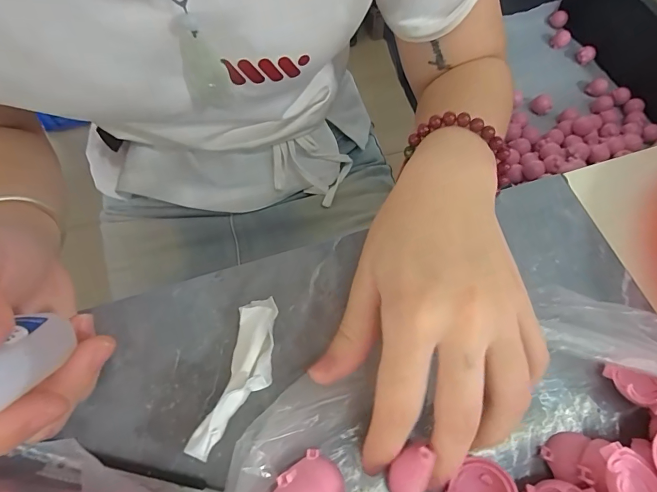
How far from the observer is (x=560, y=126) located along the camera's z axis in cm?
60.4

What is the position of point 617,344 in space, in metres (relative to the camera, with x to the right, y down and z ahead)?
(0.136, 0.046, 0.173)

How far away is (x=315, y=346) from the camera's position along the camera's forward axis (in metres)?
0.21

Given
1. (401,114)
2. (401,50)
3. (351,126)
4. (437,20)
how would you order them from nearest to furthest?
(437,20)
(401,50)
(351,126)
(401,114)

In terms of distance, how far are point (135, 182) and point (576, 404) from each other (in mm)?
394

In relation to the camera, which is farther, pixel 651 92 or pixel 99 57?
pixel 651 92

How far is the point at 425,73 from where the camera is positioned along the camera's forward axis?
315mm

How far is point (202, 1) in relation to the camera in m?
0.21

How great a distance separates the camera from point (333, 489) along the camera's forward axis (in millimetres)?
170

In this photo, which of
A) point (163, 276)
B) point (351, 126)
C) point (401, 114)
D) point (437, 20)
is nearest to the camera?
point (437, 20)

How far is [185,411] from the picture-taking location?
0.20m

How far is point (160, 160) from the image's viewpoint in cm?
38.8

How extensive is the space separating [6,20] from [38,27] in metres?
0.01

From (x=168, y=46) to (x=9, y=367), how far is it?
0.613ft

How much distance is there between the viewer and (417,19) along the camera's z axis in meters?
0.27

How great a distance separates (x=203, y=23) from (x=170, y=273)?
0.24m

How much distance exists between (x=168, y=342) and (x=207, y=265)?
0.19 meters

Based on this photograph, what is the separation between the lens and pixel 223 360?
0.21 metres

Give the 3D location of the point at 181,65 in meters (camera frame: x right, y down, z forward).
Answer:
(-0.091, -0.112, 0.249)

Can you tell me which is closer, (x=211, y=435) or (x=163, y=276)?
(x=211, y=435)

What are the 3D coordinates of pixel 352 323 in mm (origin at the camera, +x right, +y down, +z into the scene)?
(12, 37, 183)

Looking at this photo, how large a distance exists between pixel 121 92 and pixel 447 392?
25.5cm

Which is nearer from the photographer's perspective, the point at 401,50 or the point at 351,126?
the point at 401,50
